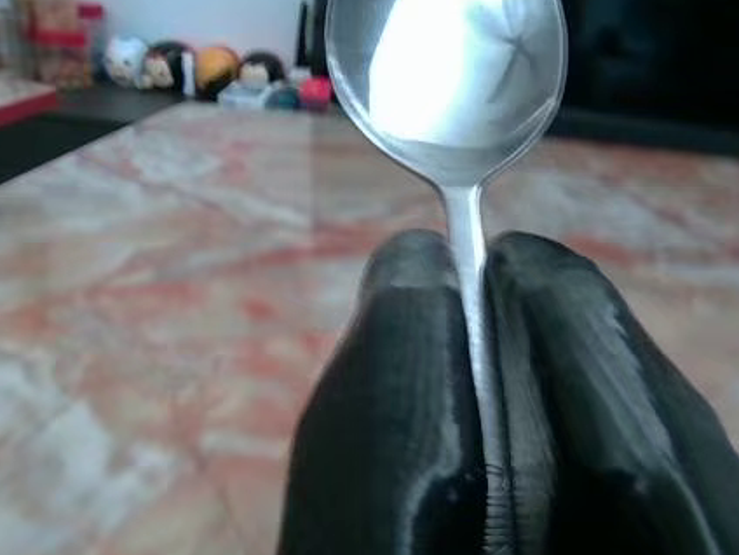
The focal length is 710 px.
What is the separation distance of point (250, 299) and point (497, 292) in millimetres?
293

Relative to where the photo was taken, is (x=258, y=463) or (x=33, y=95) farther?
(x=33, y=95)

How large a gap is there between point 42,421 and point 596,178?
518 mm

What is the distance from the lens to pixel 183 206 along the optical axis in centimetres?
49.4

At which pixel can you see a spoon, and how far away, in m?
(447, 39), 0.118 m

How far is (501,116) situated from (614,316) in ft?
0.179

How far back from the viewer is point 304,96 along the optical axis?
1.316 m

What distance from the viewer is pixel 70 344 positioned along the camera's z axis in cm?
31.6

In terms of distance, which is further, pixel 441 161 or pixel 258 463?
pixel 258 463

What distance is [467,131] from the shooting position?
117mm

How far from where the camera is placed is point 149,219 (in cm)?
46.8

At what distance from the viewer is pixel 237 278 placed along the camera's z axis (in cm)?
39.4

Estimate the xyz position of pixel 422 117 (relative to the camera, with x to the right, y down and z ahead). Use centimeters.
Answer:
(0.9, -2.6, 11.7)

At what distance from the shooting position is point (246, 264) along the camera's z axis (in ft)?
1.353

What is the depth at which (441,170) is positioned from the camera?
0.382 ft

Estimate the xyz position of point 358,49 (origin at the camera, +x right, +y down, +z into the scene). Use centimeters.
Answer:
(-0.2, -3.7, 12.0)

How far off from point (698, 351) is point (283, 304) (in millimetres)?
212

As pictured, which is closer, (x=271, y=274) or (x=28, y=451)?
(x=28, y=451)
